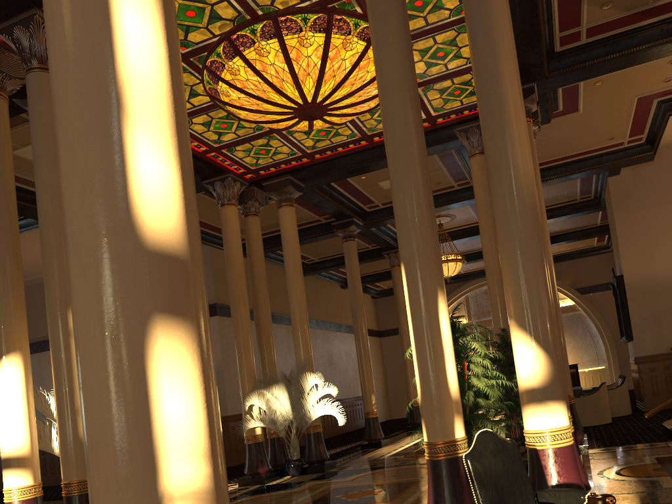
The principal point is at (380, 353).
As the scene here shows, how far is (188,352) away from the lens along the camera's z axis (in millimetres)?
1491

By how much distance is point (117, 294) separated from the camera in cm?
142

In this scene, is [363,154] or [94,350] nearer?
[94,350]

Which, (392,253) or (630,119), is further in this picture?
(392,253)

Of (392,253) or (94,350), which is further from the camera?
(392,253)

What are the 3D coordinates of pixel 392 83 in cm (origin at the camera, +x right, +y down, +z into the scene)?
(7, -228, 481)

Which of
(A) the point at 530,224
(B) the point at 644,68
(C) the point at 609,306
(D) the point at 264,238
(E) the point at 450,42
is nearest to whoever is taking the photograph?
(A) the point at 530,224

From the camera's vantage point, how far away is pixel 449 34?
26.1ft

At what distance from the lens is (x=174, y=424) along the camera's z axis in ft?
4.71

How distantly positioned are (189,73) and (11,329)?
14.0 feet

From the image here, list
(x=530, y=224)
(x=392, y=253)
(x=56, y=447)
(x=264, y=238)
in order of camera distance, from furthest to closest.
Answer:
(x=392, y=253), (x=264, y=238), (x=56, y=447), (x=530, y=224)

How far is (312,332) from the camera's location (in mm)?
20665

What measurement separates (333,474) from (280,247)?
8191 mm

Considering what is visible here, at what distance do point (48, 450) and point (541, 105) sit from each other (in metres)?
9.12

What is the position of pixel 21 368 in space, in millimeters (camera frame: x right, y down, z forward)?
(-3960, 164, 6298)

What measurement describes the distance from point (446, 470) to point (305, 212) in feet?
37.0

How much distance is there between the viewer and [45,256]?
237 inches

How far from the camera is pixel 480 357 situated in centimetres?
555

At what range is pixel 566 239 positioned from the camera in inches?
826

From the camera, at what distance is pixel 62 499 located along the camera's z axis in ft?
41.9

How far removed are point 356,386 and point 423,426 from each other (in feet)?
63.4

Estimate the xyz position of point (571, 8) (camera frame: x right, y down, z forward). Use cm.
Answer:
(254, -472, 781)

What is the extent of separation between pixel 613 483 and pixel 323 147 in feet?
26.4
